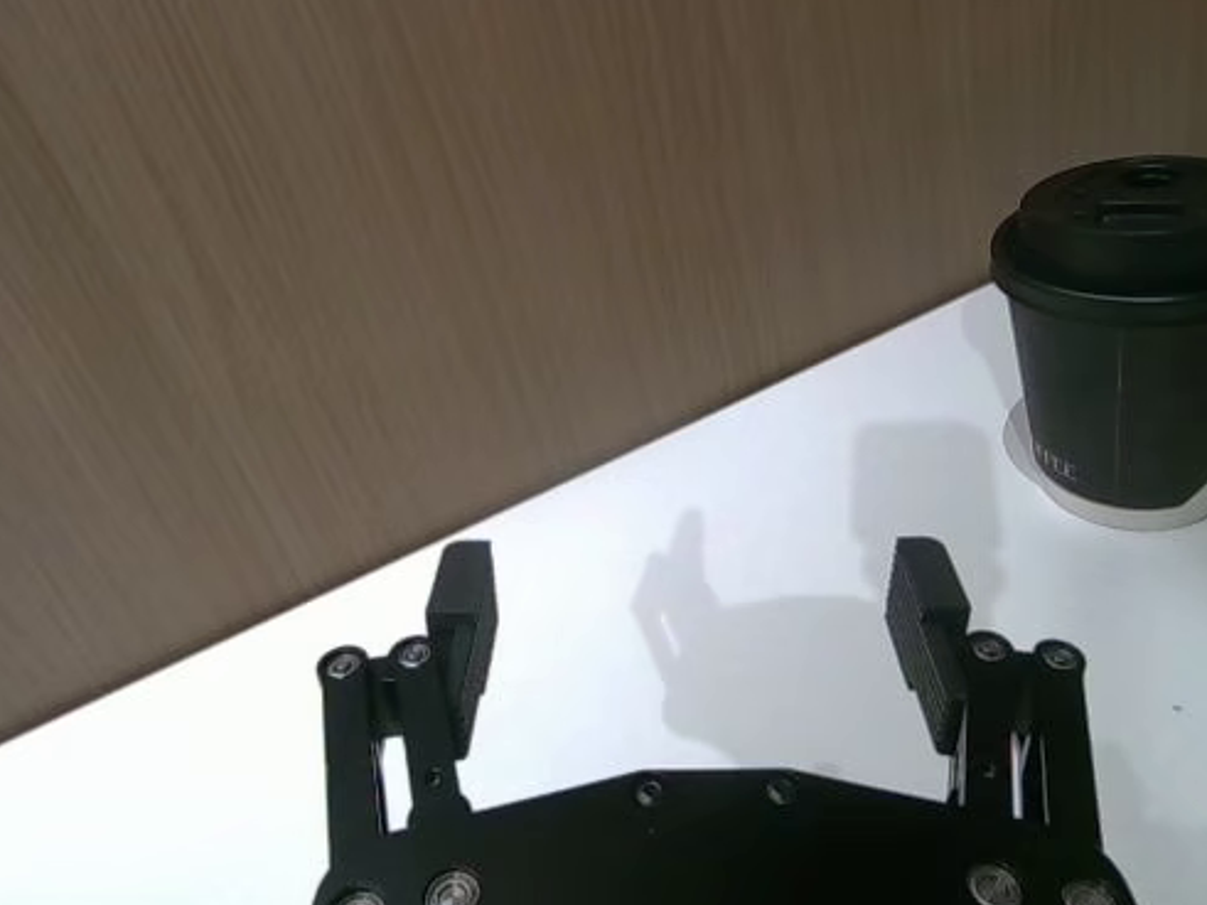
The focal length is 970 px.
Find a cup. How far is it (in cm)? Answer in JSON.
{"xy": [1144, 269], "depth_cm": 27.2}
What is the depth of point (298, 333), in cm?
34.8
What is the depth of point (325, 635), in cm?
36.3
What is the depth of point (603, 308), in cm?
40.2
